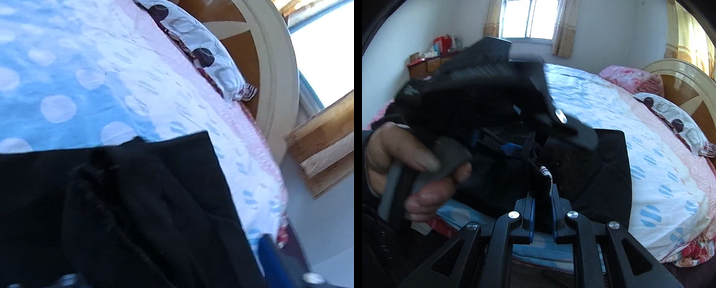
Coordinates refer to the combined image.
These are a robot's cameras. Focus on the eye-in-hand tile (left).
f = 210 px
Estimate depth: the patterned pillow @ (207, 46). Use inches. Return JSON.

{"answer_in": 27.4}

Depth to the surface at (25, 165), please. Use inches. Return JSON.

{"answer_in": 3.9}

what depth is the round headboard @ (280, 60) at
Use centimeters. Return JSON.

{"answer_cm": 86.9}

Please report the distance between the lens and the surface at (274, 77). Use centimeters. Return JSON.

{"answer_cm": 89.3}

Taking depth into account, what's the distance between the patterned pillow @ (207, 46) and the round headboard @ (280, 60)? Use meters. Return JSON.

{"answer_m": 0.419}

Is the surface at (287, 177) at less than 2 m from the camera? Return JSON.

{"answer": true}

